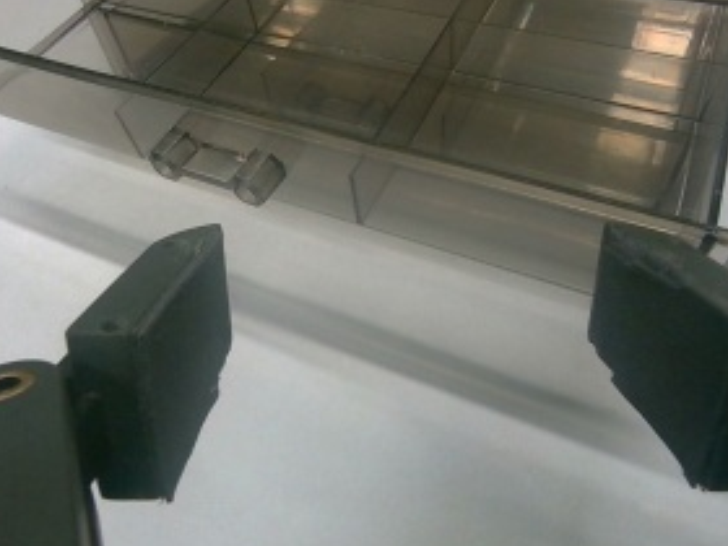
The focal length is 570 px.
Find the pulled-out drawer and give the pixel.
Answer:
(341,110)

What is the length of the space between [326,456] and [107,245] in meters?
0.11

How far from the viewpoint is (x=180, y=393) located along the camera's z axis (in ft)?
0.26

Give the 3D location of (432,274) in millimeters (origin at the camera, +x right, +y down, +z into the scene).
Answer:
(22, 0, 178)

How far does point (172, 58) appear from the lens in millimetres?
237

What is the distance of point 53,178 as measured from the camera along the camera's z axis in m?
0.22

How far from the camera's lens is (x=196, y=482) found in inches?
5.64

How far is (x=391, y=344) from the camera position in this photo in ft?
0.54

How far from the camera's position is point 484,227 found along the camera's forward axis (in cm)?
12.1

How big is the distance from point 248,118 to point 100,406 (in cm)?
7.6

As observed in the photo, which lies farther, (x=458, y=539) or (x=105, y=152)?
(x=105, y=152)

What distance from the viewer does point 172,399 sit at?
7.6 centimetres

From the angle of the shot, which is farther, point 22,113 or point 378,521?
point 22,113

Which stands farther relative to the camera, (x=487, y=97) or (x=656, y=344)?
(x=487, y=97)

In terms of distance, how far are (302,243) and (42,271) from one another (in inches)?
3.43

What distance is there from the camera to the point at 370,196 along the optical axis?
13.1 centimetres

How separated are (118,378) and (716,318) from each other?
2.95 inches

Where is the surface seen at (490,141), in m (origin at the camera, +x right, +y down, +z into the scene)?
(0.045, -0.047, 0.202)
